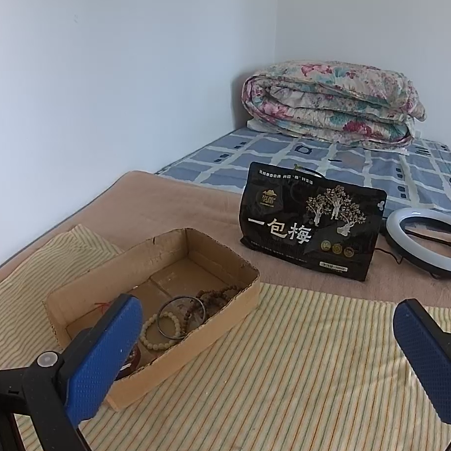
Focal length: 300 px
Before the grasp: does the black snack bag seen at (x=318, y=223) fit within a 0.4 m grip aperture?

yes

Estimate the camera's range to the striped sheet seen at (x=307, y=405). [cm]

It's roughly 28.4 cm from the lens.

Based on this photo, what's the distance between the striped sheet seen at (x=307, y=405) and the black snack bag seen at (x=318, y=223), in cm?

About 28.3 cm.

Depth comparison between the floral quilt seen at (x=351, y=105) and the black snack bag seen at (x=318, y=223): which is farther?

It would be the floral quilt.

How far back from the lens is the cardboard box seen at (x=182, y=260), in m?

I'd say 0.485 m.

